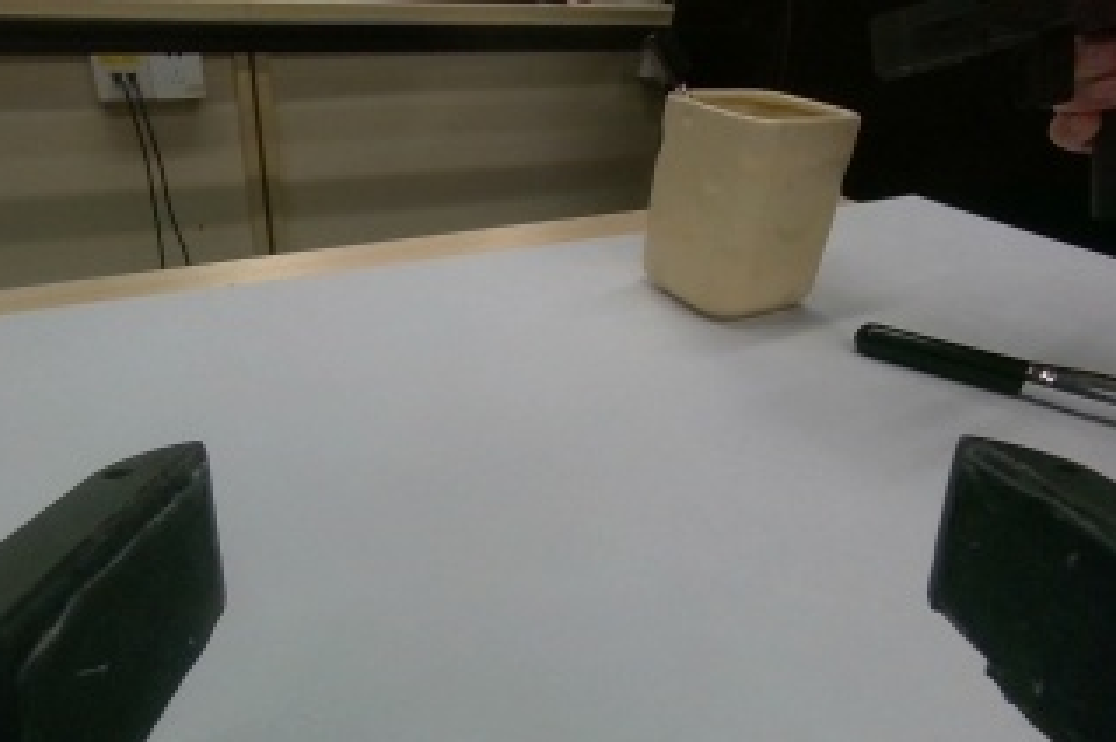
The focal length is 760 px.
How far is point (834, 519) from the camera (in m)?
0.28
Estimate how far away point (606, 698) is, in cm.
20.8
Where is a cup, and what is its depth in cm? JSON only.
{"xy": [753, 148], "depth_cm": 37.0}
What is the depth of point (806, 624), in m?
0.23
